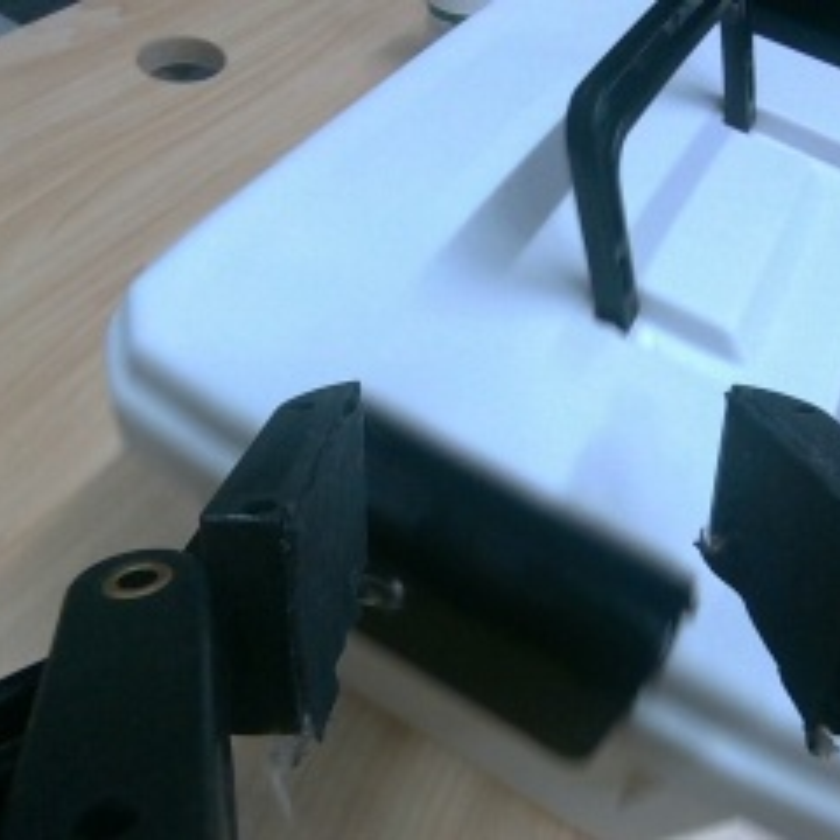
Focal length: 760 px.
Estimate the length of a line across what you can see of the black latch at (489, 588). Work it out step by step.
Actual size ≈ 3.8 cm
Opposite edges: (441, 680), (534, 503)
Size in the image = √((534 - 441)² + (680 - 503)²) = 200 px
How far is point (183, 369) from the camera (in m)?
0.146
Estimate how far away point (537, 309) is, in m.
0.167
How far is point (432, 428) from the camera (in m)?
0.144
